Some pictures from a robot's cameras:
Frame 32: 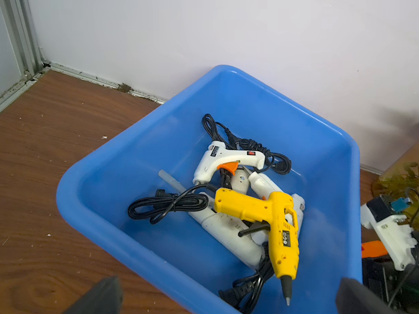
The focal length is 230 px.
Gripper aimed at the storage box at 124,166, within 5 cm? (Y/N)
N.
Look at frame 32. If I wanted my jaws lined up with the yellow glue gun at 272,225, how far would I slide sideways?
Right by 6.1 cm.
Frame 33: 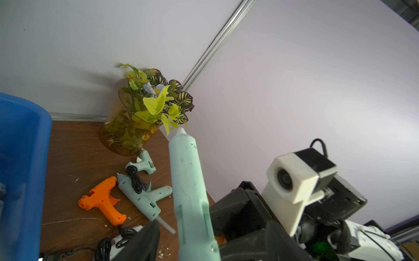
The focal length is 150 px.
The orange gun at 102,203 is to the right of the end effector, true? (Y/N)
N.
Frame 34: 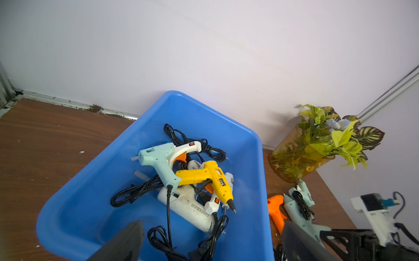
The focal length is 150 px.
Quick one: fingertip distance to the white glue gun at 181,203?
23.3 cm.
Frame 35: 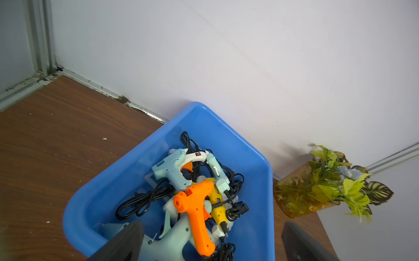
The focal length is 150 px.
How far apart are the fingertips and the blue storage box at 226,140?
38.9 cm.
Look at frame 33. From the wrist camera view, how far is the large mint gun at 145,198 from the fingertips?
39.4 cm.
